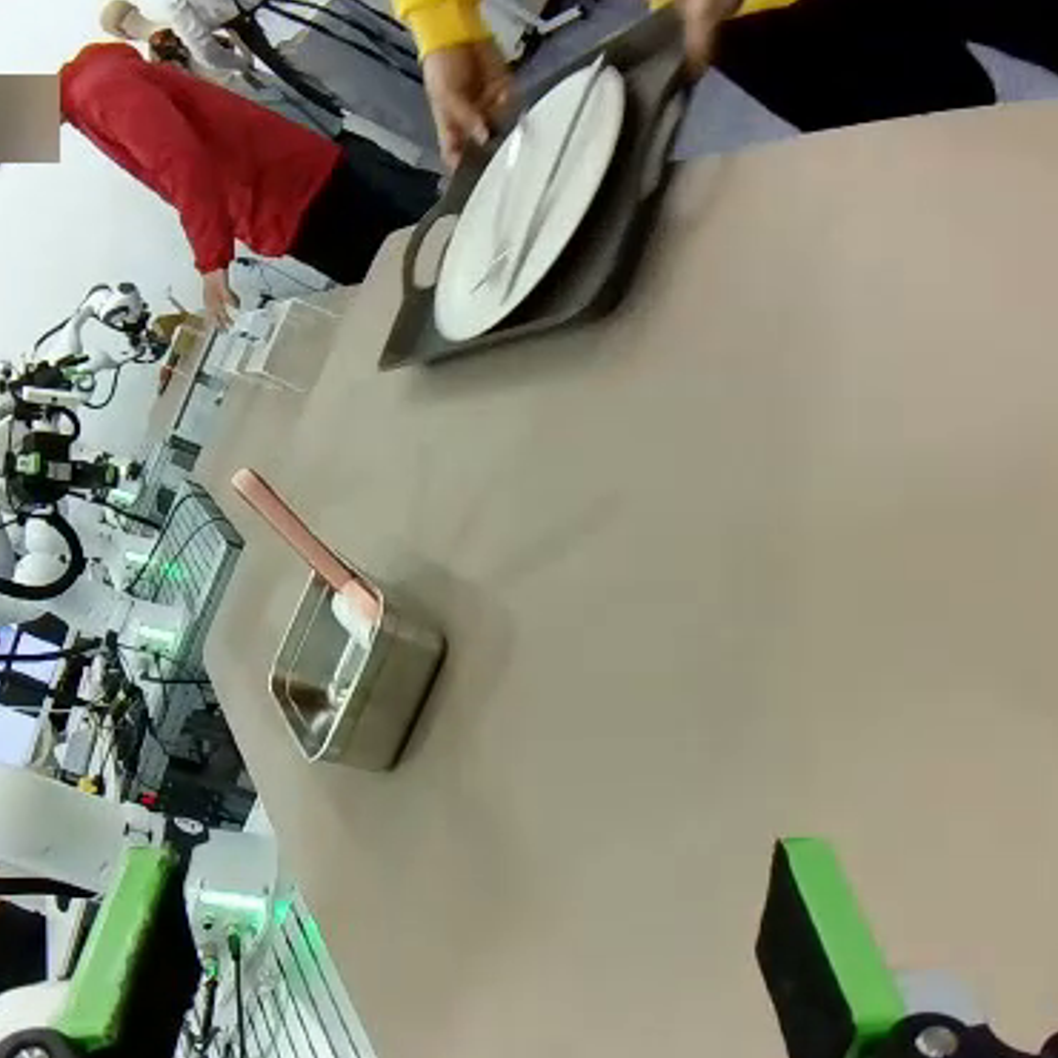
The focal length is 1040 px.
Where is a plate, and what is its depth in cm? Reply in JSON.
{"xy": [476, 293], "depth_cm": 85.1}
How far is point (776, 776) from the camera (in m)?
0.41
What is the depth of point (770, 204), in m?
0.55
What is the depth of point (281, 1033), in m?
1.05
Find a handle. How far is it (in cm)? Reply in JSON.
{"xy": [247, 481], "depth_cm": 68.9}
